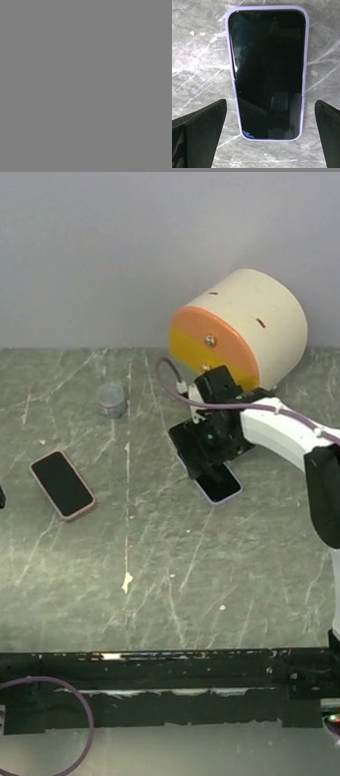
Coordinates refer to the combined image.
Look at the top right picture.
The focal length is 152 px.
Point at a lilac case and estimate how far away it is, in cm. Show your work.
Position in the image: (268, 70)
Endpoints: (230, 74), (306, 72)
Apparent size = sqrt((306 - 230)**2 + (74 - 72)**2) = 76 px
Actual size ~ 7.8 cm
Distance from the camera = focal length * actual size / apparent size = 152 * 7.8 / 76 = 15.6 cm
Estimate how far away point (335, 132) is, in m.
0.096
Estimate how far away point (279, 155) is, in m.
0.217
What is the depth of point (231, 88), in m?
0.175
